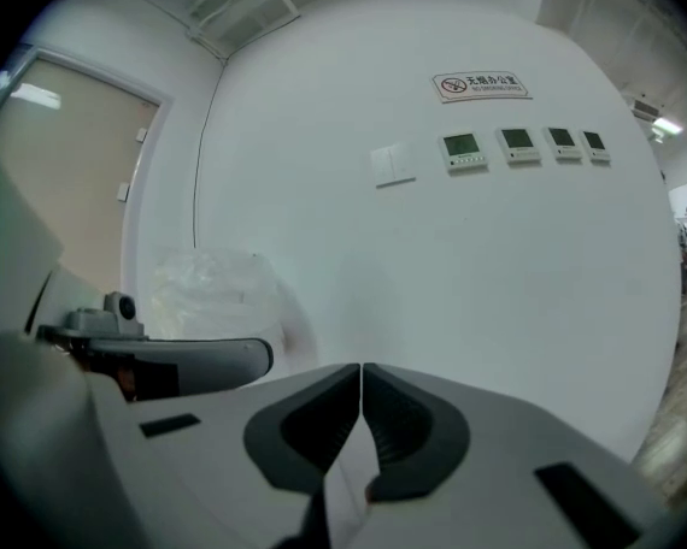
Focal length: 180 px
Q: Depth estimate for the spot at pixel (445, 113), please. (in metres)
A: 0.30 m.
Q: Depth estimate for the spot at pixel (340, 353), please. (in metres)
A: 0.40 m.
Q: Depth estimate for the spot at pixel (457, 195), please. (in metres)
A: 0.31 m.
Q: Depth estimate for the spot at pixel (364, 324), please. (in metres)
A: 0.38 m.
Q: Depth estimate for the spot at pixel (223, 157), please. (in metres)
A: 0.62 m.
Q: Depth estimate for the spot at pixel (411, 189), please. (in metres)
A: 0.34 m.
